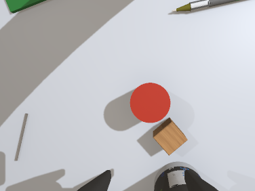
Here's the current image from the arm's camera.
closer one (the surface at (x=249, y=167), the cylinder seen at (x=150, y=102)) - The cylinder seen at (x=150, y=102).
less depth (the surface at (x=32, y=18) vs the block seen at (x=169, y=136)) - The block seen at (x=169, y=136).
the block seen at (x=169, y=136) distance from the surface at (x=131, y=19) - 16 cm.
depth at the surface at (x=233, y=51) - 24 cm.
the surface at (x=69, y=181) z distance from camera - 28 cm.
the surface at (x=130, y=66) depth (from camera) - 26 cm.
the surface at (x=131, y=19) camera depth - 25 cm.
